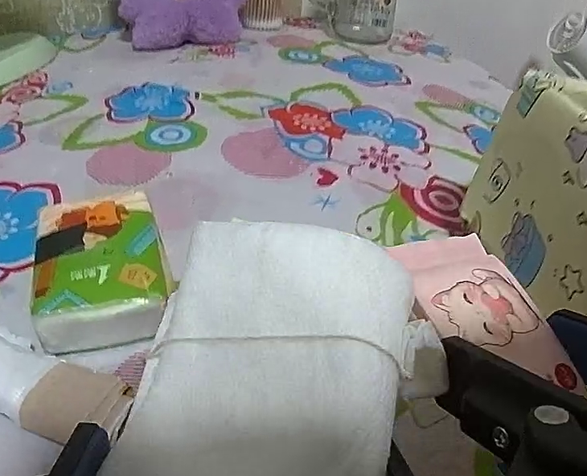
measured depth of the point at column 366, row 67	49 cm.
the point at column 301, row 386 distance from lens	10 cm.
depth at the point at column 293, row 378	10 cm.
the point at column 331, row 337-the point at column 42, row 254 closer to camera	The point at column 331, row 337.
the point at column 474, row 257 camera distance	16 cm.
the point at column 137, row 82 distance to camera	41 cm.
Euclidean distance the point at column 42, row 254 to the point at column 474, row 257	17 cm.
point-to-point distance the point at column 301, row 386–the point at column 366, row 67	44 cm.
